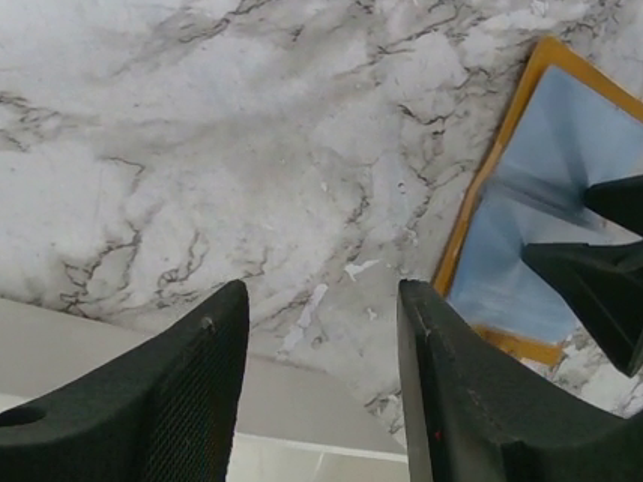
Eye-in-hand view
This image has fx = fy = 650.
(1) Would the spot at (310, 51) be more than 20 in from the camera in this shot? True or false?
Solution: false
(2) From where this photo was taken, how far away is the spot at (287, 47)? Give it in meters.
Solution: about 0.27 m
